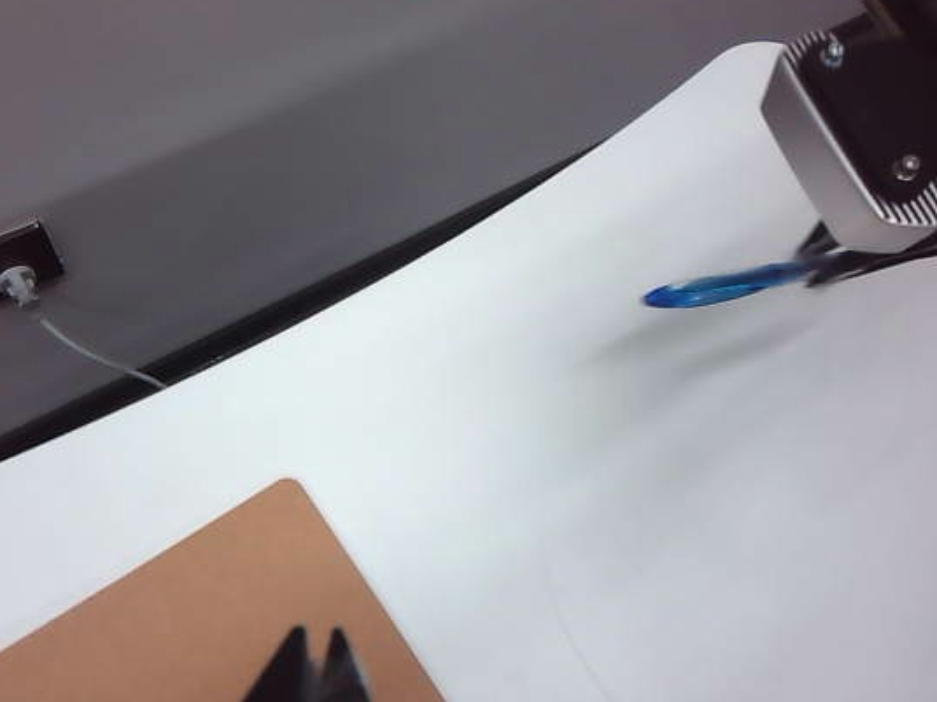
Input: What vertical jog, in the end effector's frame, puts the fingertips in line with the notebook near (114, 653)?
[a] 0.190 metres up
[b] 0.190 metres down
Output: [b]
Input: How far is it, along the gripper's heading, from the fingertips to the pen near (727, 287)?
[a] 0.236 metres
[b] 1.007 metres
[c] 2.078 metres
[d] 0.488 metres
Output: [a]
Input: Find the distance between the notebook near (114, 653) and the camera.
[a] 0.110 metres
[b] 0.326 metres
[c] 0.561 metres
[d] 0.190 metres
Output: [b]
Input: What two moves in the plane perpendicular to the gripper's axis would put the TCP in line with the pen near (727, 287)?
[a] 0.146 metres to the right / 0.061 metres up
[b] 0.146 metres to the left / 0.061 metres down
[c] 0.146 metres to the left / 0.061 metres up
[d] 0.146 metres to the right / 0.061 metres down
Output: [d]
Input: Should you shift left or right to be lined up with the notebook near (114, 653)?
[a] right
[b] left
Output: [b]
